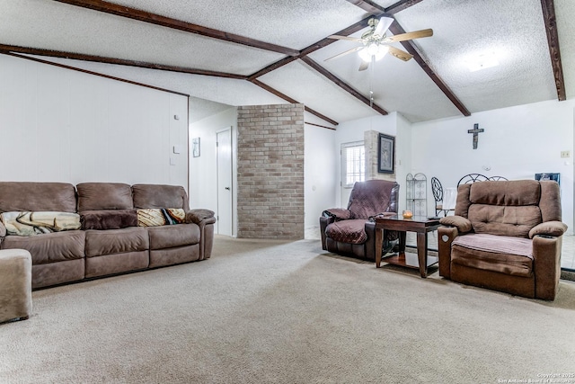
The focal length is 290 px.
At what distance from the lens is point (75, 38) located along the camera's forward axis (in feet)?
10.8

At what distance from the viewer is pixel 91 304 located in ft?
7.38

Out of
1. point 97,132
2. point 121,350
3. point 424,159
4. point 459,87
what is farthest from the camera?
point 424,159

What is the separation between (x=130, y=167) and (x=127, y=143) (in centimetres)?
35

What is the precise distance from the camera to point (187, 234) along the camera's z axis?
11.4 feet

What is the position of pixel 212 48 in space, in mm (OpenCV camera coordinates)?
(-1053, -2017, 4047)

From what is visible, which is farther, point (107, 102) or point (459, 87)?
point (459, 87)

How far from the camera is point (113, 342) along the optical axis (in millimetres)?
1676

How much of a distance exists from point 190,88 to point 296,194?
8.38ft

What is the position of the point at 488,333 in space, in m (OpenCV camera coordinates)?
(1.22, 0.85, 1.75)

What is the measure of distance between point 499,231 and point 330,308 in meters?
2.02

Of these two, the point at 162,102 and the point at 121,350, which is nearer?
the point at 121,350

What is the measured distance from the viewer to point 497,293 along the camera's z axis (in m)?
2.41

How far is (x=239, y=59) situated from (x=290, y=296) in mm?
3759

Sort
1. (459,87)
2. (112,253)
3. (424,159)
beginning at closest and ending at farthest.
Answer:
(112,253) → (459,87) → (424,159)

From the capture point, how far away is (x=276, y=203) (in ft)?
17.0

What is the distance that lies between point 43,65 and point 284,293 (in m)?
3.96

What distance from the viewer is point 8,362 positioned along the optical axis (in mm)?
1476

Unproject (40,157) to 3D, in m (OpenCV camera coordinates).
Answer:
(-3.00, -0.42, 3.51)

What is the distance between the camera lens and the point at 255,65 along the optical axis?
490 centimetres

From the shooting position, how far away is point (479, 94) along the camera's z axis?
5.46m

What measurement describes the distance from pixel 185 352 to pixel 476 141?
6.82m

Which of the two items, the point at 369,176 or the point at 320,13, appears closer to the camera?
the point at 320,13
